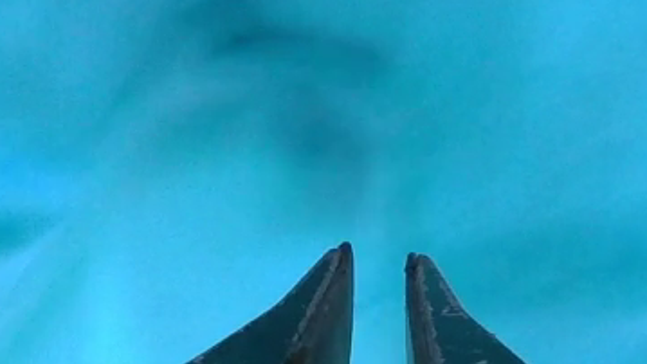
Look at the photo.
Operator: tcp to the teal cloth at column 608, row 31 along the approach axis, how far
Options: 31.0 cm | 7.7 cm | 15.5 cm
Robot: 7.7 cm
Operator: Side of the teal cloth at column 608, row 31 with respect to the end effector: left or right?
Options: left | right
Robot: right
